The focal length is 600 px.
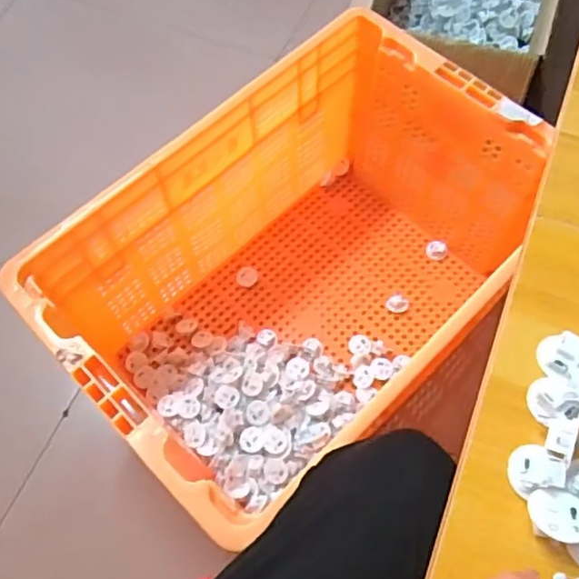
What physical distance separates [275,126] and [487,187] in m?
0.30

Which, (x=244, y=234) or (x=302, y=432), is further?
(x=244, y=234)

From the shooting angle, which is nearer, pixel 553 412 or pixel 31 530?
pixel 553 412

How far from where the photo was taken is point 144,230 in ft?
2.56

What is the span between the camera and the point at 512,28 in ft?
3.83

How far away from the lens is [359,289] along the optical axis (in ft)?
3.15

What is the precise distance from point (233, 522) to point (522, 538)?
0.27 metres

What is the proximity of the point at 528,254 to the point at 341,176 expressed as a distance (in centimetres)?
64.2

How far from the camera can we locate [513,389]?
0.38 metres

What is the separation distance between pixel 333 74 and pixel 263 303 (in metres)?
0.36

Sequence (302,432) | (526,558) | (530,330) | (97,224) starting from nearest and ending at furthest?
(526,558) → (530,330) → (97,224) → (302,432)

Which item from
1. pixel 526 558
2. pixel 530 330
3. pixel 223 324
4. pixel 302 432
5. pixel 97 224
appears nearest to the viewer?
pixel 526 558

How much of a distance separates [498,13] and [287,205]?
0.59m

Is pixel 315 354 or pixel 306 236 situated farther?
pixel 306 236

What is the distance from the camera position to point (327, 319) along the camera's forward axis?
942 millimetres

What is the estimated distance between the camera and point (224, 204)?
0.87 metres

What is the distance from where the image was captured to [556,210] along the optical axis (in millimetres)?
443

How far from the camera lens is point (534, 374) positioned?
1.260ft

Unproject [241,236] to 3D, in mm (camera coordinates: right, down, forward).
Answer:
(-77, -84, 956)

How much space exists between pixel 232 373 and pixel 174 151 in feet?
1.04

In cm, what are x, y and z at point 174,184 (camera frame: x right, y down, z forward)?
(-14.6, -13.3, 76.2)

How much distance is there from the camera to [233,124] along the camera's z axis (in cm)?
76.6

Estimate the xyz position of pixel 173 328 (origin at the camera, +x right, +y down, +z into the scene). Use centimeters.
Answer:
(-18.1, 6.1, 93.3)
